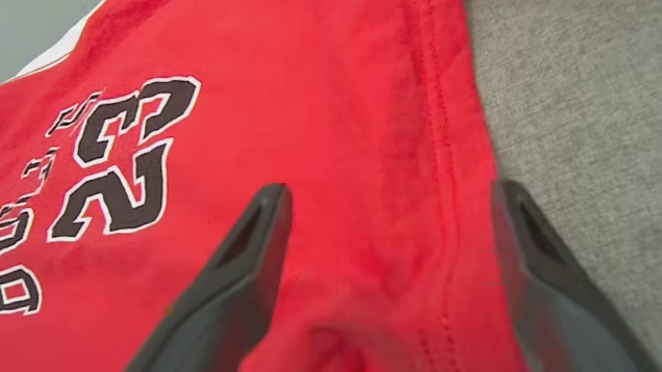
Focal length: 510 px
Q1. Is the spot at (455, 10) located more distant from the camera compared to the spot at (272, 228)?
A1. yes

Q2. Where along the depth axis is the spot at (166, 347), counting from the camera?
A2. 7.3 centimeters

Q3. Tell me the distance from the viewpoint to the spot at (484, 14).
A3. 17.4 centimeters

Q4. How far is it from the spot at (166, 347) over to the spot at (29, 217)?
A4. 24.1 centimeters

